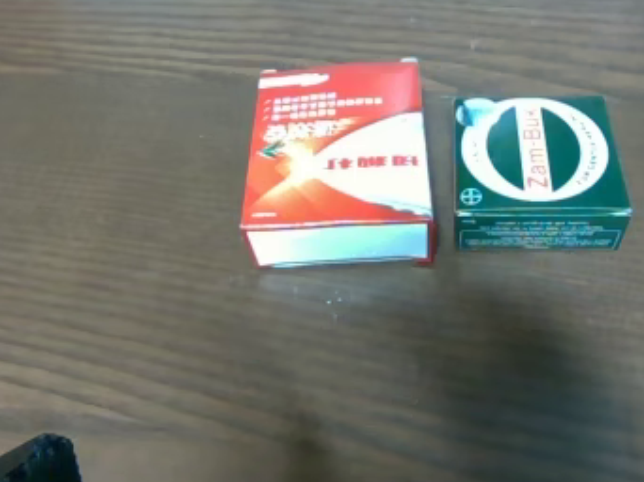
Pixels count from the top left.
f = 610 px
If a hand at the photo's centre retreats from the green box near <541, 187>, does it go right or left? left
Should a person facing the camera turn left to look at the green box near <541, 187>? yes
